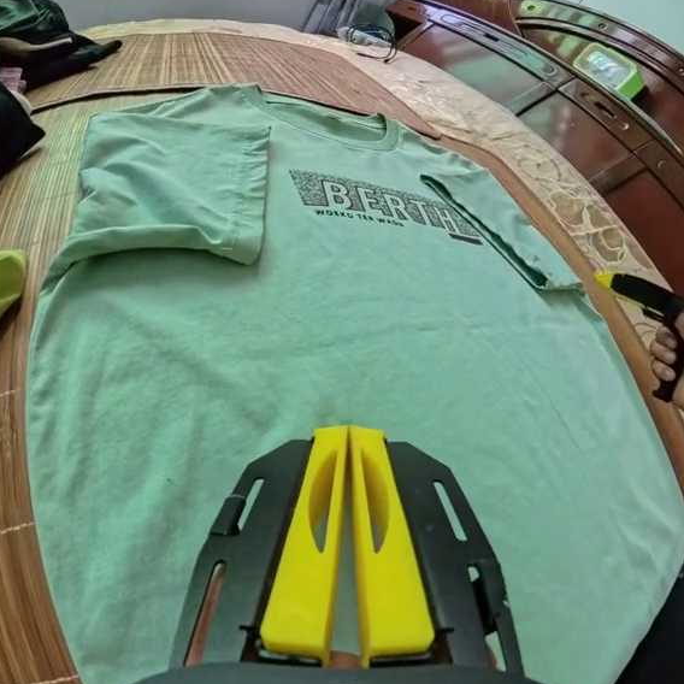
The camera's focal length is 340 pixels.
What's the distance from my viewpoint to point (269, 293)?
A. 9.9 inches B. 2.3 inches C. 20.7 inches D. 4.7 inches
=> A. 9.9 inches
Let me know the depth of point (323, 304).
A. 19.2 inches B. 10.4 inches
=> B. 10.4 inches
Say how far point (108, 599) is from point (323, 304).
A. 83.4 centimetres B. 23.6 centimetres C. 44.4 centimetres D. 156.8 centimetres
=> B. 23.6 centimetres
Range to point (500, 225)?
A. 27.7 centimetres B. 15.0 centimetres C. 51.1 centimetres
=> C. 51.1 centimetres
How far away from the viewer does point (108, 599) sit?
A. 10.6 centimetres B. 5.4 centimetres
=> A. 10.6 centimetres
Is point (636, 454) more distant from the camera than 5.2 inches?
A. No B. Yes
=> B. Yes
